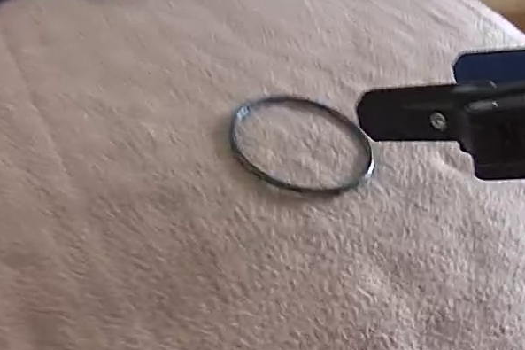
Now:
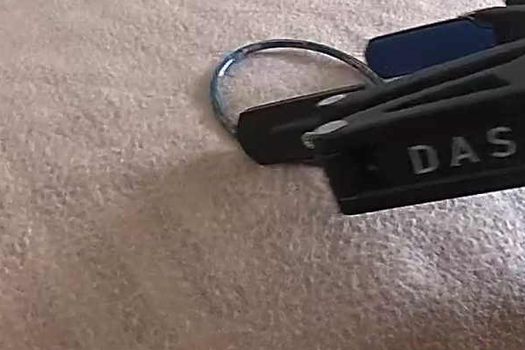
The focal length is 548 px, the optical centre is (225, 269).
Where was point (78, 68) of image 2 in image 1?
[122, 103]
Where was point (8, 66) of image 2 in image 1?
[64, 94]
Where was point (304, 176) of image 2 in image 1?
[298, 206]
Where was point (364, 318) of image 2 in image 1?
[330, 312]
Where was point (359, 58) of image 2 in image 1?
[347, 110]
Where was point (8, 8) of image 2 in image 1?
[60, 40]
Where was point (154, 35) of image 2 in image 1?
[183, 78]
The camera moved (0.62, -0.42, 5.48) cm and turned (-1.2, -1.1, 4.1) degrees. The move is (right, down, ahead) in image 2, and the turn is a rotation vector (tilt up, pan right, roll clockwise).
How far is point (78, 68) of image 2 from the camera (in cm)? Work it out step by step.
In image 1: (122, 103)
Lens distortion: too large to triangulate
Depth by eye ≈ 19.5 cm
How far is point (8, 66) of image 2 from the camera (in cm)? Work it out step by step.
In image 1: (64, 94)
Lens distortion: too large to triangulate
Depth by eye ≈ 19.5 cm
